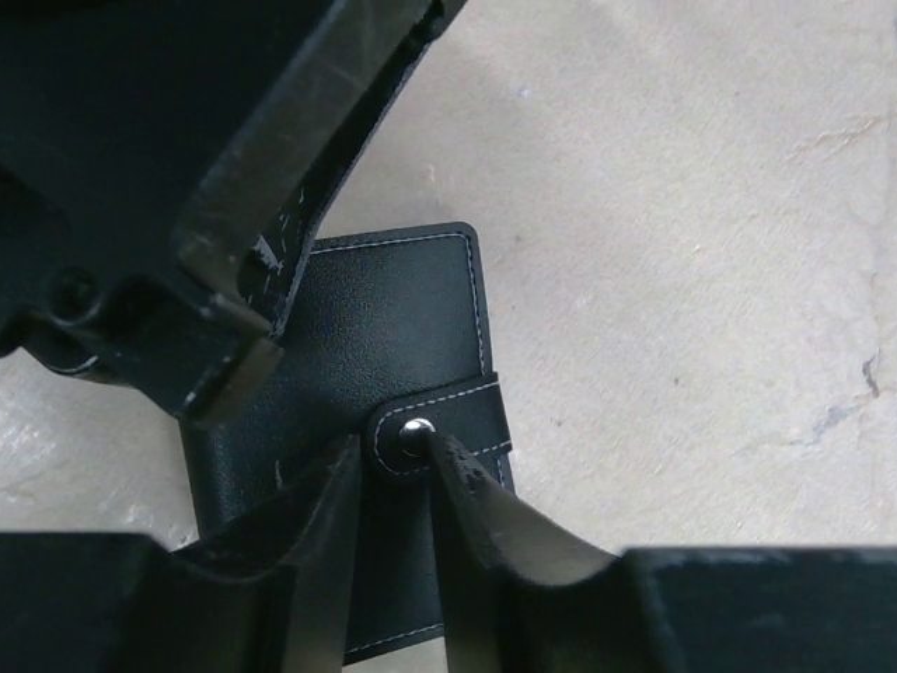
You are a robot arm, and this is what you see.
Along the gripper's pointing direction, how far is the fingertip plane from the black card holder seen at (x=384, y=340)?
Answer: 2 cm
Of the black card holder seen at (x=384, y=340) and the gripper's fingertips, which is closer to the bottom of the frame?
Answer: the gripper's fingertips
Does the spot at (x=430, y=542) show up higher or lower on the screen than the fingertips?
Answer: lower
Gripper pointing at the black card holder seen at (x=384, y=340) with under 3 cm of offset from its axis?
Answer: yes
